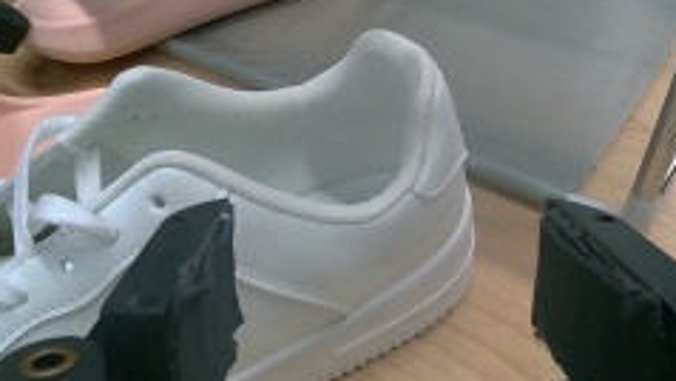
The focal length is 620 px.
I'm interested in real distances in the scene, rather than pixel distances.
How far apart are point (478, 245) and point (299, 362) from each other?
0.105 m

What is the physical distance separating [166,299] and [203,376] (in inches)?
0.57

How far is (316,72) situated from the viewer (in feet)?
1.232

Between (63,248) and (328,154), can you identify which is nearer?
(63,248)

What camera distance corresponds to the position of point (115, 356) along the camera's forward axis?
72mm

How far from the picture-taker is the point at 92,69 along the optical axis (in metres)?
0.404

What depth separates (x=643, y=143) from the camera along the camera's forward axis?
310 mm

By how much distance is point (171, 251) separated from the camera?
8.6 centimetres

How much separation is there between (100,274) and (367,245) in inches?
3.09

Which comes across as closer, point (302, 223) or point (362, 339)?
point (302, 223)

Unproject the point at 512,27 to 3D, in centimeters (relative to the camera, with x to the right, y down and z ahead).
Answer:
(11.0, -10.3, 39.4)

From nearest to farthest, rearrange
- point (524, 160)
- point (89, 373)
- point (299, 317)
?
1. point (89, 373)
2. point (299, 317)
3. point (524, 160)

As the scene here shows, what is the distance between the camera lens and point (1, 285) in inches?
6.66

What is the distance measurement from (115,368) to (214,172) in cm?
10.1

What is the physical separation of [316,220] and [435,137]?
48mm

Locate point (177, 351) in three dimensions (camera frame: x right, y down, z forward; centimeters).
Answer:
(-1.9, 1.9, 7.3)

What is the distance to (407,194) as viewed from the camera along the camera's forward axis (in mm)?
195

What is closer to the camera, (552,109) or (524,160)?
(524,160)

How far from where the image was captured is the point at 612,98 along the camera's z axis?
1.101 feet

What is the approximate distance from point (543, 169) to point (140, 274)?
0.832 ft

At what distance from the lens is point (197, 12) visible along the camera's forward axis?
1.320 feet

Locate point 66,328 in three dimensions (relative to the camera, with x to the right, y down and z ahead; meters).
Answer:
(-0.075, 0.038, 0.170)

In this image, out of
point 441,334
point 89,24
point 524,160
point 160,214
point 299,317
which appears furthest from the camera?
point 89,24
